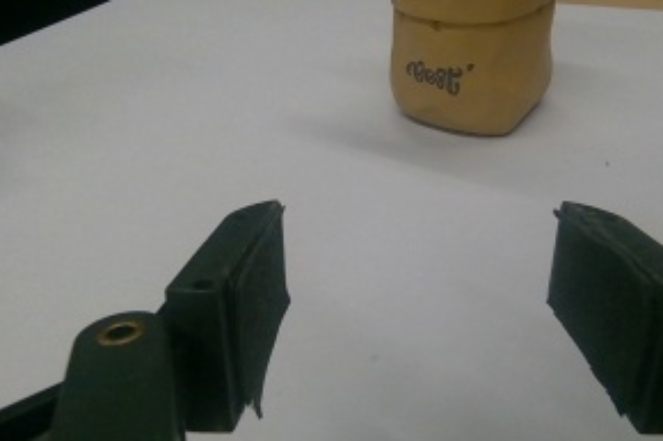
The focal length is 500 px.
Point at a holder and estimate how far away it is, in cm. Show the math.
Position in the image: (474, 42)
Edge pixels: (392, 41), (549, 41)
Span in the image = 549 − 392 = 157 px
Physical span ≈ 7.5 cm
Distance = focal length × physical span / span in the image = 500 × 7.5 / 157 = 23.9 cm
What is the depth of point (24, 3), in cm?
64.5
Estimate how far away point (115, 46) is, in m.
0.448
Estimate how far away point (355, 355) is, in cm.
16.9
